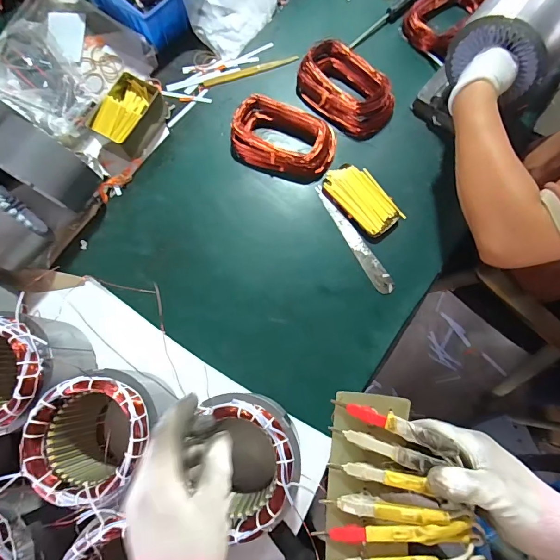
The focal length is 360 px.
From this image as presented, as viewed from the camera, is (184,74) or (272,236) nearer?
(272,236)

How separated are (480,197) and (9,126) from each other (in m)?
0.694

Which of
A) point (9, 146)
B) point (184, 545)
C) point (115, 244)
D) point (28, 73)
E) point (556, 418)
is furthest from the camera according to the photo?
point (556, 418)

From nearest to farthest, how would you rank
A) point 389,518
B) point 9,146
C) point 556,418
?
point 389,518, point 9,146, point 556,418

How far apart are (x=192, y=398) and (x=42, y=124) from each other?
0.631 m

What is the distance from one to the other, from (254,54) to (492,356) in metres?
1.282

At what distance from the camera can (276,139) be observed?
691mm

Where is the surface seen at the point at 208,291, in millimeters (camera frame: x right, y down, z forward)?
(-126, 20, 636)

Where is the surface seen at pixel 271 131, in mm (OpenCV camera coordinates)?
(-16, -284, 693)

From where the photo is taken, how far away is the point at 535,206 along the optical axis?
1.543 feet

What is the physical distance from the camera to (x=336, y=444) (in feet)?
1.127

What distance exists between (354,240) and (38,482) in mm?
549

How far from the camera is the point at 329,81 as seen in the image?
27.49 inches

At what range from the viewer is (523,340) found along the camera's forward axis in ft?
2.917

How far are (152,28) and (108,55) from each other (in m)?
0.119

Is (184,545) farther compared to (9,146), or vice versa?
(9,146)

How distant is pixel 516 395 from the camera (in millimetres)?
1245

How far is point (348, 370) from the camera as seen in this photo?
0.560 metres

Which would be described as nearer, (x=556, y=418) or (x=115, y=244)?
(x=115, y=244)

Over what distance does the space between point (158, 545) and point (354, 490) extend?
17.0cm

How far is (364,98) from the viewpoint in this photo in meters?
0.705

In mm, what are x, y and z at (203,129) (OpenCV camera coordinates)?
(-149, -293, 708)

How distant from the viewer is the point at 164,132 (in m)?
0.706
